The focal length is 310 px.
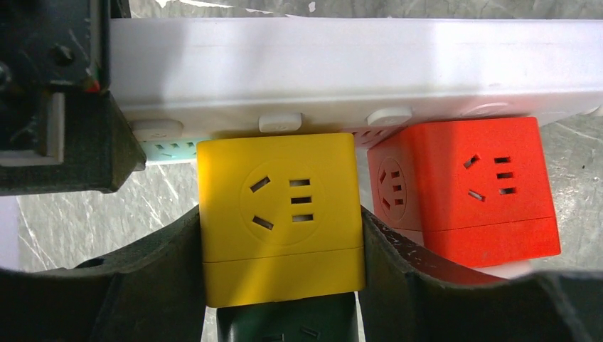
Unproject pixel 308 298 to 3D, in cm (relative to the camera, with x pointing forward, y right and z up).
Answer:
(11.4, 0.3, -4.6)

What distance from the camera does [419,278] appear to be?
0.068 metres

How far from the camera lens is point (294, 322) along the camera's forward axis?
0.112 meters

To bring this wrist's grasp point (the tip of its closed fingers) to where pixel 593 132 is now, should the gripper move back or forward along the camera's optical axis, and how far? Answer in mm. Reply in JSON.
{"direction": "forward", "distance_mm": 26}

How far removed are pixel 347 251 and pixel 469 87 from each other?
0.228ft

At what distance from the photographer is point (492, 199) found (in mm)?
118

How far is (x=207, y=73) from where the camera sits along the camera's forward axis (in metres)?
0.087

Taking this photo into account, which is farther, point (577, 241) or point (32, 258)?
point (32, 258)

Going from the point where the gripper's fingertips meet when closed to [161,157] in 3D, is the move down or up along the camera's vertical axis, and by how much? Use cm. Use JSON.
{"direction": "up", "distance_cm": 2.4}

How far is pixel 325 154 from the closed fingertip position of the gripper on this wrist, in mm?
46

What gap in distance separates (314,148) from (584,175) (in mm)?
177

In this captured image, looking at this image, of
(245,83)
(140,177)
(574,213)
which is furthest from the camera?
(140,177)

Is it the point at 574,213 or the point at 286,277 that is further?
the point at 574,213

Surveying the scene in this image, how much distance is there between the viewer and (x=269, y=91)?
0.090 metres

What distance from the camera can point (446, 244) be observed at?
115 millimetres

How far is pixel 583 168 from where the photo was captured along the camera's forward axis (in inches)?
7.08

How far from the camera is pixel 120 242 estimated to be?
38.8cm

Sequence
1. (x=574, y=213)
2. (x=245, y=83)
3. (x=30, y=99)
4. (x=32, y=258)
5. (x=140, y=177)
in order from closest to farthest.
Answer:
(x=30, y=99), (x=245, y=83), (x=574, y=213), (x=140, y=177), (x=32, y=258)

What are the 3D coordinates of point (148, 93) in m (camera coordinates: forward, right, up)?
(0.083, -0.041, 0.021)

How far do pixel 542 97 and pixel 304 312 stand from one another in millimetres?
116

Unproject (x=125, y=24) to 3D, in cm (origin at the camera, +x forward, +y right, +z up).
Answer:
(8.4, -4.8, 4.1)

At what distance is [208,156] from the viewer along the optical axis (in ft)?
0.357

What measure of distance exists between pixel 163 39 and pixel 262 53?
0.028 metres

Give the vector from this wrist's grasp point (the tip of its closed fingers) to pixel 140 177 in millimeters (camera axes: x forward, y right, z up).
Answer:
(202, -178, 12)

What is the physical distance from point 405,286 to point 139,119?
3.40 inches

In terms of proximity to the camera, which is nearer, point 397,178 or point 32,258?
point 397,178

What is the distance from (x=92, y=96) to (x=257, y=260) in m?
0.069
